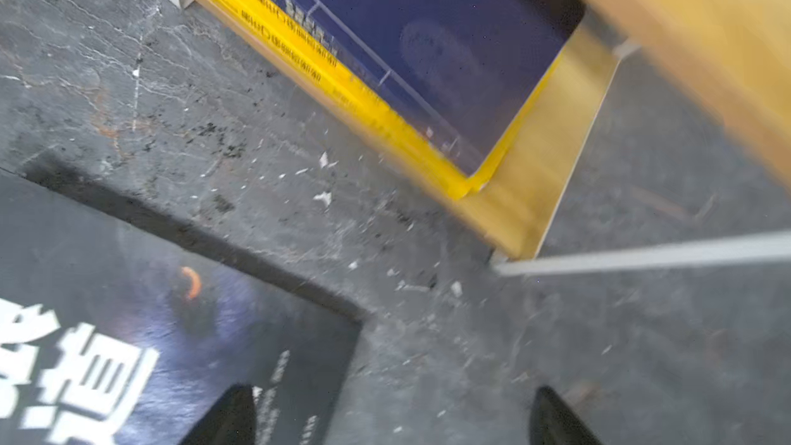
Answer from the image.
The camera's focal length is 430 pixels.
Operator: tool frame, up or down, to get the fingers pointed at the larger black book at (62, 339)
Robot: Down
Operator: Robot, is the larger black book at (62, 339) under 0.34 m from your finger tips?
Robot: Yes
